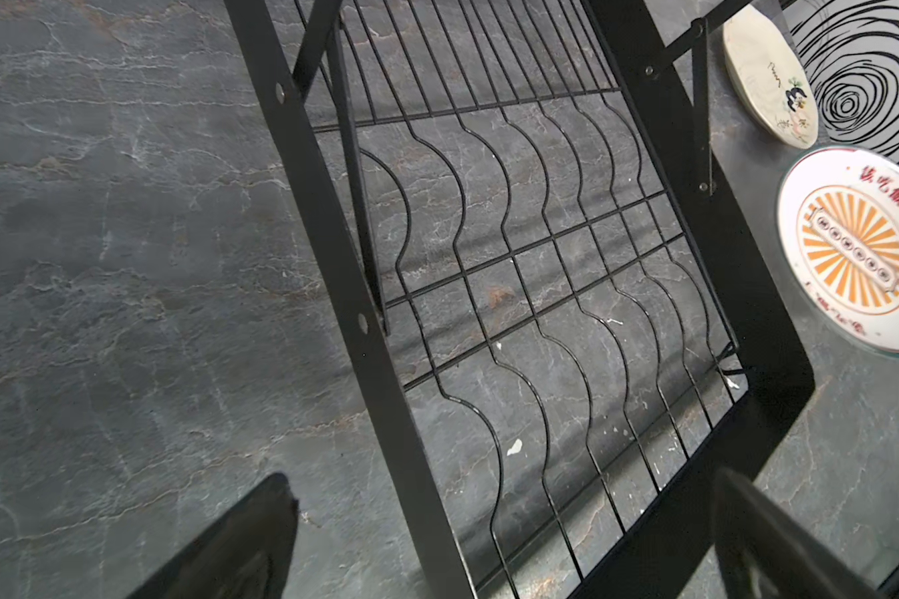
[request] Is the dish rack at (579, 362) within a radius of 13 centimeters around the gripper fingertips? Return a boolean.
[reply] False
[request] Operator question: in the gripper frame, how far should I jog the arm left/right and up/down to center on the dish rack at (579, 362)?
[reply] 5.0 centimeters right, 11.1 centimeters down
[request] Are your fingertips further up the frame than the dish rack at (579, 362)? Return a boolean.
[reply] False
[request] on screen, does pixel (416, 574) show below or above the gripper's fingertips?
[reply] Below
